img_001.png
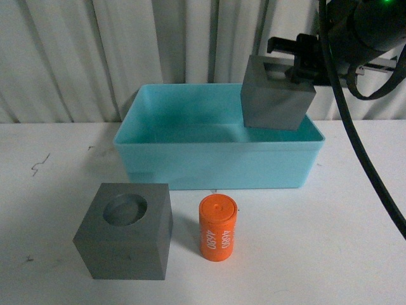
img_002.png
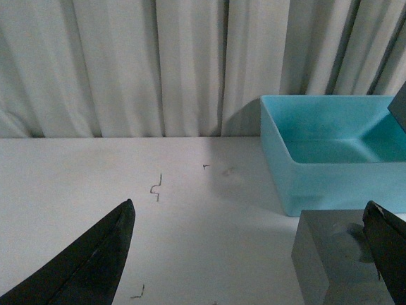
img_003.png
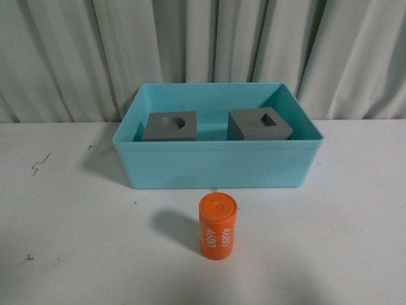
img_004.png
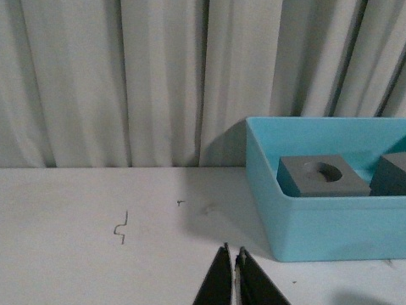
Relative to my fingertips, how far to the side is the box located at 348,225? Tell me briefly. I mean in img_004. Estimate: 167 mm right.
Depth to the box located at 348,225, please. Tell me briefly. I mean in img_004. Approximately 386 mm.
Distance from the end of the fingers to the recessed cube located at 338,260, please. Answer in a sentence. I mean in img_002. It measures 209 mm.
